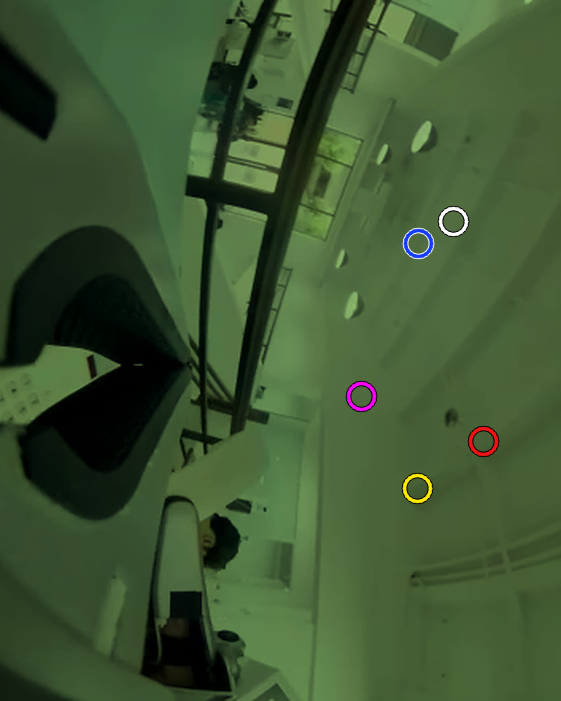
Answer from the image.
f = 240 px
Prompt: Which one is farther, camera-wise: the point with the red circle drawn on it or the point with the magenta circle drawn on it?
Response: The point with the magenta circle drawn on it is further.

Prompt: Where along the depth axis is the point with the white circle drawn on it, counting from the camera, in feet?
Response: The point with the white circle drawn on it sits about 11.3 feet away.

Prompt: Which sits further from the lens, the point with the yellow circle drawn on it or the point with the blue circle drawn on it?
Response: That's the point with the blue circle drawn on it.

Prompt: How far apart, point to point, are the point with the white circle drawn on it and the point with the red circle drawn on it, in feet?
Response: I'd say 12.4 feet.

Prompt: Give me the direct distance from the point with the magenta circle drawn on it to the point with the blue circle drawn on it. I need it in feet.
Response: approx 11.3 feet

